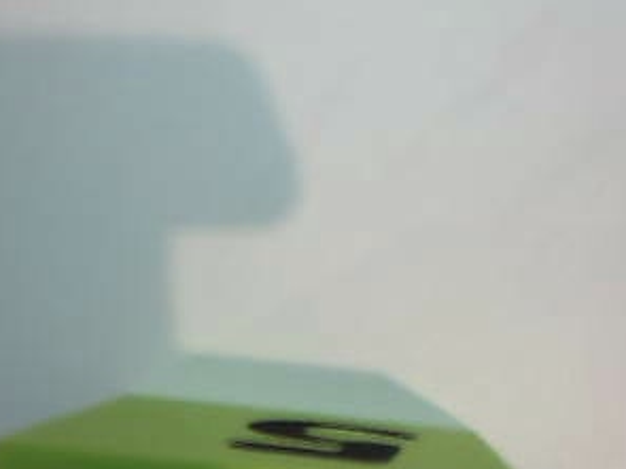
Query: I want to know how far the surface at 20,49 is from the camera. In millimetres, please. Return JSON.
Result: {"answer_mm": 141}
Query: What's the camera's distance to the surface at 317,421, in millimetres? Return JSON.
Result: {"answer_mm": 131}
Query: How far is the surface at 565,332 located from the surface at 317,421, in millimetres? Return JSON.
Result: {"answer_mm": 37}
